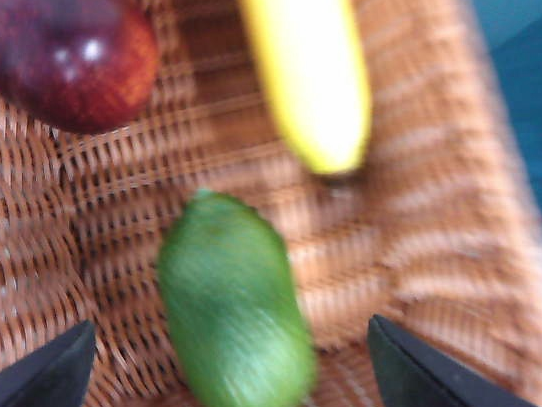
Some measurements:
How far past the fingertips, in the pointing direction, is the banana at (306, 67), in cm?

7.1 cm

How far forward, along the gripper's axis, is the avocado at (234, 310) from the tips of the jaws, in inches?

0.9 in

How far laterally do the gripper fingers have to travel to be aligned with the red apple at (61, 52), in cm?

left: 5.6 cm

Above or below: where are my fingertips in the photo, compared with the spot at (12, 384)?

above

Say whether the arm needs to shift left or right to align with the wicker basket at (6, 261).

left

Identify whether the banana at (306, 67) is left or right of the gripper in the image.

right

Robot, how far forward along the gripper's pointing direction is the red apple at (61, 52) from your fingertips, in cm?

5.2 cm

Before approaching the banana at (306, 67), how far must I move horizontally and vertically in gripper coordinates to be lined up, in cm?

right: 2.6 cm, up: 6.5 cm

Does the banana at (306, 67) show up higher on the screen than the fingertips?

yes

